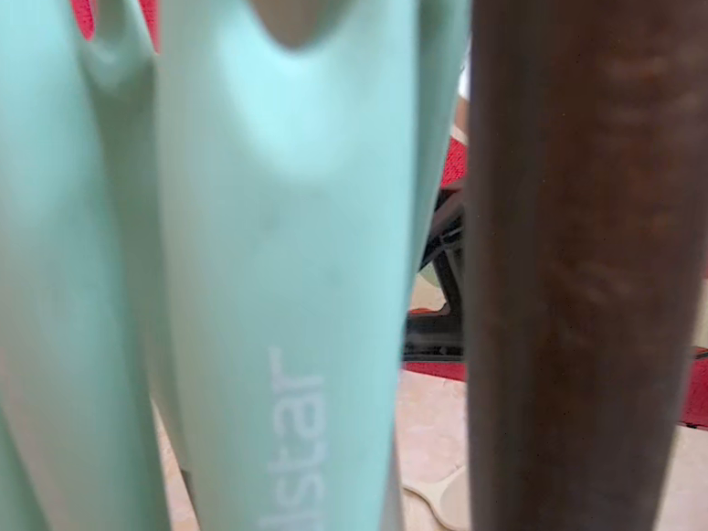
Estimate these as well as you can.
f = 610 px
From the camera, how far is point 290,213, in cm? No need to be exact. It's 5 cm away.
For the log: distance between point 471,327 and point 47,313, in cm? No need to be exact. My estimate is 4 cm.
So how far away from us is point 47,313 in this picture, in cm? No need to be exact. Around 6 cm.
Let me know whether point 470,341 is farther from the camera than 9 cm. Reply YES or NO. NO
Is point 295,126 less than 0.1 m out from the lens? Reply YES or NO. YES
